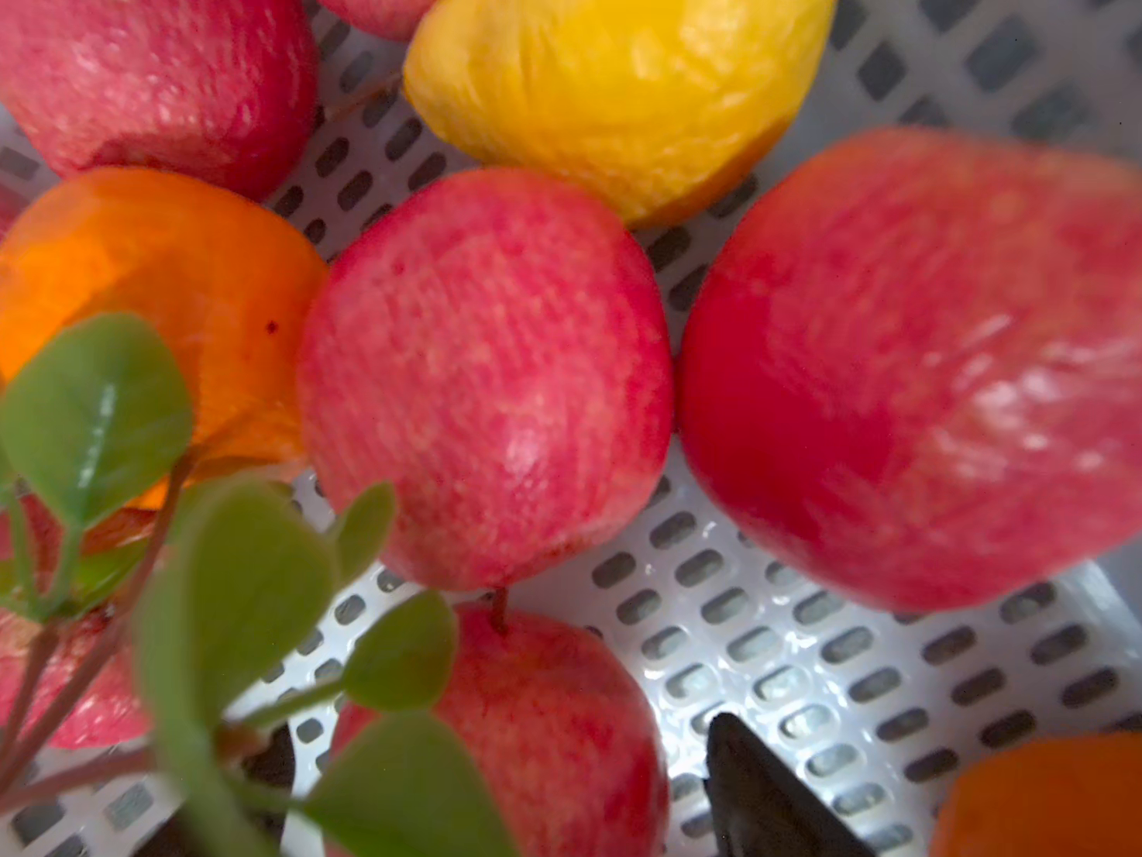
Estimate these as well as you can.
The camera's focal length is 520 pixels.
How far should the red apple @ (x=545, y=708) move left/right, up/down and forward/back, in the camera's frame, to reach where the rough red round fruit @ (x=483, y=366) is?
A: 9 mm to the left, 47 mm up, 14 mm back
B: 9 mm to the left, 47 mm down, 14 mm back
A
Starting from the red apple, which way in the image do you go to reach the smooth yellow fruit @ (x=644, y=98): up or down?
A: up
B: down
A
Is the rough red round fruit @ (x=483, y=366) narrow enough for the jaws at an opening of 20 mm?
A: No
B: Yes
A
